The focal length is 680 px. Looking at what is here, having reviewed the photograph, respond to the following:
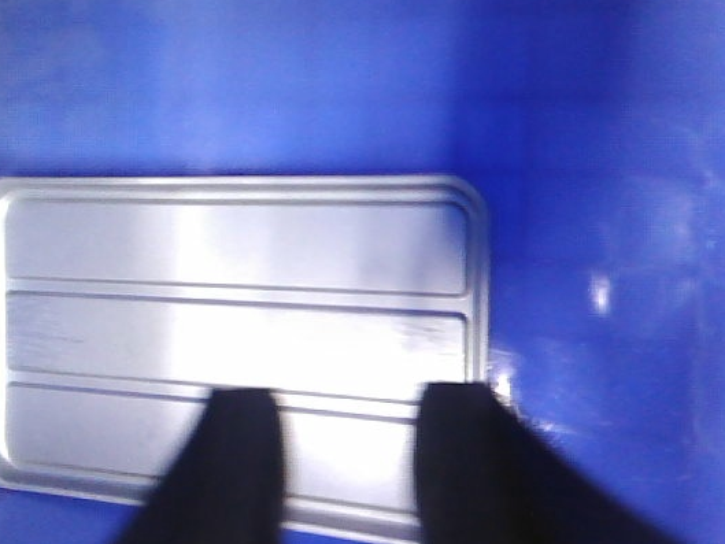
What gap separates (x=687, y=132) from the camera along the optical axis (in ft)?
0.771

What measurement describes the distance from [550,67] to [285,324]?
0.137 metres

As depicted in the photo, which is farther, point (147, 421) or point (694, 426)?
point (147, 421)

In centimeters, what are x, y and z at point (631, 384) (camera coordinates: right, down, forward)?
(9.3, 3.9, 24.4)

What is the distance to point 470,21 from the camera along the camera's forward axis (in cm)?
25.0

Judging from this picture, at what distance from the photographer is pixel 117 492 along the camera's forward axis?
0.956 ft

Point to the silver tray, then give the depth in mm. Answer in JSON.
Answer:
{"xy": [233, 351], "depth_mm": 275}

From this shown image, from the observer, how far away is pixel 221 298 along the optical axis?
0.275 metres

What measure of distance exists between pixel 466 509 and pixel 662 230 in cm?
18.9

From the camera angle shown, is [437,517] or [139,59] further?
[139,59]

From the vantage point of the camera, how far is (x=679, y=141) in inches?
9.27

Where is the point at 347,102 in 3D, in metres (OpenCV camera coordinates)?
(-0.006, -0.067, 0.263)

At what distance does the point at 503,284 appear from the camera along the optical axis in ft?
0.825

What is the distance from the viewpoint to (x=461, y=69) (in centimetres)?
25.2

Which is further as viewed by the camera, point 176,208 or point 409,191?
point 176,208

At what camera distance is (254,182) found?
269mm

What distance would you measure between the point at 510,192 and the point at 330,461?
124 mm

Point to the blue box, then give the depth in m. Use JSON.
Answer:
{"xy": [610, 144], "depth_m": 0.240}

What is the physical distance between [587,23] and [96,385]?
0.241 meters
